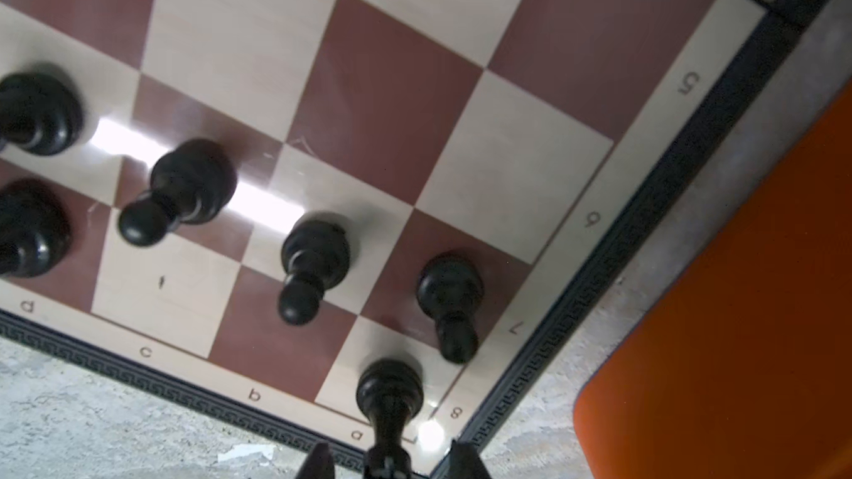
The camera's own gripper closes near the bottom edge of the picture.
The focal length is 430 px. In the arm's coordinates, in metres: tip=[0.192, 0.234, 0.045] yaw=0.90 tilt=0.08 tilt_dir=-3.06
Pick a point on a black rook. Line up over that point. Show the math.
Black rook: at (386, 413)
Where the gripper would land: (385, 466)
Offset right in the image ≈ 0.000 m
Offset up in the image ≈ 0.004 m
Image right, in the arm's axes = (cos(yaw), sin(yaw)) = (cos(0.90), sin(0.90)) = (0.622, 0.783)
Image up, in the arm's axes = (-sin(yaw), cos(yaw)) = (-0.783, 0.622)
Move = offset right × image right + offset up × image up = 0.000 × (0.622, 0.783) + 0.004 × (-0.783, 0.622) = (-0.003, 0.002) m
Goal = tip + move = (0.192, 0.234) + (-0.003, 0.002) = (0.189, 0.236) m
Distance to move = √((-0.003)² + 0.002²) = 0.004 m
Lined up already (within 0.02 m)? 0.004 < 0.02, so yes
